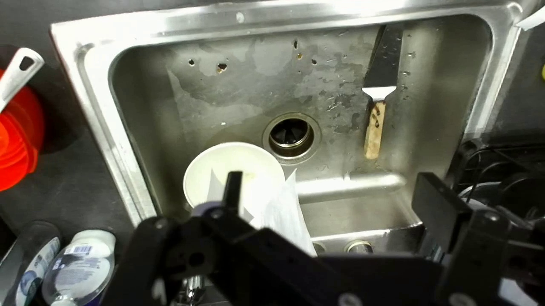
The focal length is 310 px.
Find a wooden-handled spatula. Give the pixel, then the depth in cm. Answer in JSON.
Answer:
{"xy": [374, 128], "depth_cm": 57.2}

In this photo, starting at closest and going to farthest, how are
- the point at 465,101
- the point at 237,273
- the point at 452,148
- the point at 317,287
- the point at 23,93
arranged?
the point at 317,287 < the point at 237,273 < the point at 23,93 < the point at 465,101 < the point at 452,148

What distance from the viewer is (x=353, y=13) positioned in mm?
343

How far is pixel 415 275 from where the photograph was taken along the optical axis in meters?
0.089

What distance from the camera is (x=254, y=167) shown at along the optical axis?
56.6 cm

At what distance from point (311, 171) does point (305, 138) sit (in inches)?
2.77

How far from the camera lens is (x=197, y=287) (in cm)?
52.7

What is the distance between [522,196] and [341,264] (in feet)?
1.608

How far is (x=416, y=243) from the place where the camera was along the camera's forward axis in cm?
58.3

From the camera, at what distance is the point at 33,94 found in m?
0.366

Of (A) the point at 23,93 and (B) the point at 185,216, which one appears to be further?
(B) the point at 185,216

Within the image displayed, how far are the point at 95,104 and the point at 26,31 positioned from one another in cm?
9.6

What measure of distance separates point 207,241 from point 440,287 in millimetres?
72

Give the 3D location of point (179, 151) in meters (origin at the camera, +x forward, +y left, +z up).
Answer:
(0.574, 0.172, 0.004)

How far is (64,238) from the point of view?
0.506 meters

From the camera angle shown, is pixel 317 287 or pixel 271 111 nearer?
pixel 317 287

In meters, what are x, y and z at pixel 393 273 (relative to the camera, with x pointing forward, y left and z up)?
(0.089, -0.034, -0.035)

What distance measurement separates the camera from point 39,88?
1.195ft
